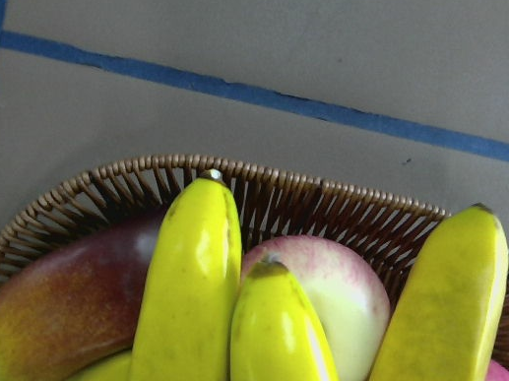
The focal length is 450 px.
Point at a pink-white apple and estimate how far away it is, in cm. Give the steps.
Location: (345, 289)
Endpoints: (277, 237), (375, 352)
Apparent size = sqrt((375 - 277)^2 + (352 - 237)^2) = 151 px
Real size: about 6.4 cm
Depth = focal length * real size / apparent size = 450 * 6.4 / 151 = 19.1 cm
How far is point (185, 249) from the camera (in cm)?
16.4
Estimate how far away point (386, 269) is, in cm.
24.9
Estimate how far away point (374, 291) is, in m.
0.194
